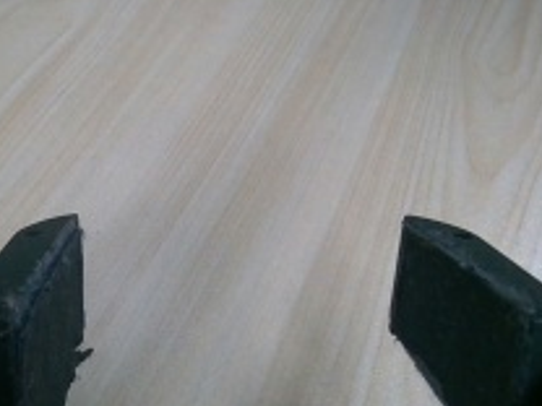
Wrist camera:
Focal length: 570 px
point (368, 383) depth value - 0.14 m.
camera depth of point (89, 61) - 0.21 m.
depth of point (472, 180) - 0.18 m.
